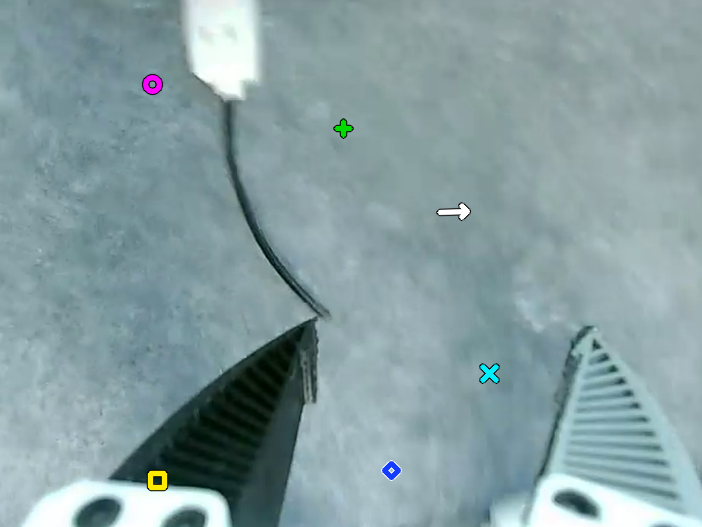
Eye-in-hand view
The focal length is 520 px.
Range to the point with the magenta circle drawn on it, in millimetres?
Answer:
285 millimetres.
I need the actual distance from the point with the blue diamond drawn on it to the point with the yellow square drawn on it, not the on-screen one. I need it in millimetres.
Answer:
Estimated: 227 millimetres.
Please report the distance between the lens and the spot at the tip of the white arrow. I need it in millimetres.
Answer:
Depth: 265 millimetres.
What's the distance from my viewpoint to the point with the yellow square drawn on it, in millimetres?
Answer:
81 millimetres.
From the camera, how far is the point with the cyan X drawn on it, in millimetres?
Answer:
268 millimetres, roughly.
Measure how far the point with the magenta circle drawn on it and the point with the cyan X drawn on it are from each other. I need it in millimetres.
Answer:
They're about 237 millimetres apart.
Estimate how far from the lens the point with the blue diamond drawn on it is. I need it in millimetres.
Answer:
Maybe 286 millimetres.
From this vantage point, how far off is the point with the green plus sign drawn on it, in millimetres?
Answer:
It's 276 millimetres away.
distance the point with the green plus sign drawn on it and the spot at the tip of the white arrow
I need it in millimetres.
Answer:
~79 millimetres
